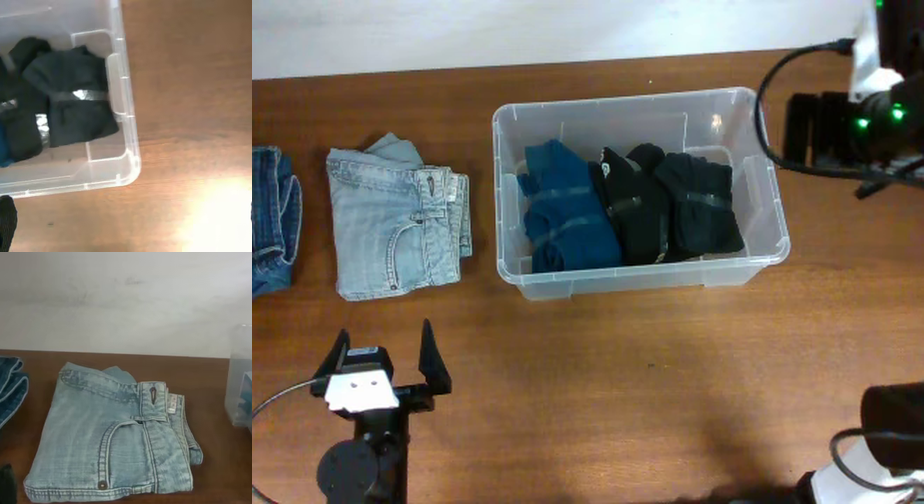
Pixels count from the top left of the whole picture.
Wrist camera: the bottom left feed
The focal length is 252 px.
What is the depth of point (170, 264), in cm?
53.2
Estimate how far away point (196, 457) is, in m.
0.298
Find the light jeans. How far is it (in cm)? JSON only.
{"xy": [116, 433], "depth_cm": 30.8}
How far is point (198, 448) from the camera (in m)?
0.308
